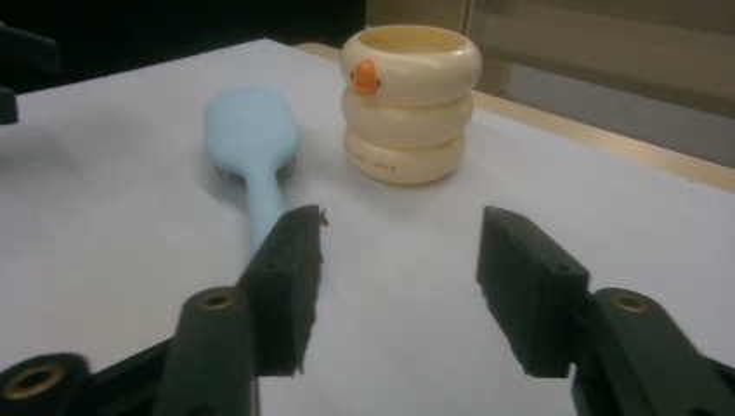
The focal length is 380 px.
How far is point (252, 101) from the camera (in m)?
0.32
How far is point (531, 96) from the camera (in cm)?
217.5
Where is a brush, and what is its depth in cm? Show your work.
Location: (252, 130)
Edge pixels: (230, 176), (297, 144)
Apparent size = √((297 - 230)² + (176 - 144)²) = 74 px
True size ≈ 5.4 cm
Depth = focal length × true size / apparent size = 380 × 5.4 / 74 = 27.7 cm
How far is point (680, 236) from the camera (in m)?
0.26
